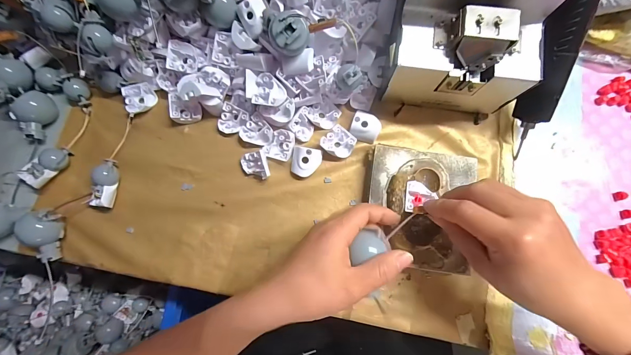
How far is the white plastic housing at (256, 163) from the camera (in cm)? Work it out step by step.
Edges: (255, 151), (262, 180)
Physical size ~ 3.2 cm
Apparent size = sqrt((262 - 255)**2 + (180 - 151)**2) = 30 px
Focal length ~ 280 px
Depth = focal length * physical size / apparent size = 280 * 3.2 / 30 = 29.9 cm
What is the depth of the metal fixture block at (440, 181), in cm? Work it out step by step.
Edges: (422, 151), (422, 270)
Physical size ~ 12.1 cm
Apparent size = 270 - 151 = 119 px
Depth = focal length * physical size / apparent size = 280 * 12.1 / 119 = 28.5 cm
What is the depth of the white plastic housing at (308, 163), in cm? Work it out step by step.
Edges: (305, 146), (305, 178)
Physical size ~ 3.3 cm
Apparent size = 178 - 146 = 32 px
Depth = focal length * physical size / apparent size = 280 * 3.3 / 32 = 28.9 cm
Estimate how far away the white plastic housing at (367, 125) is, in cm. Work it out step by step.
Edges: (351, 122), (380, 131)
Physical size ~ 3.3 cm
Apparent size = sqrt((380 - 351)**2 + (131 - 122)**2) = 30 px
Depth = focal length * physical size / apparent size = 280 * 3.3 / 30 = 30.8 cm
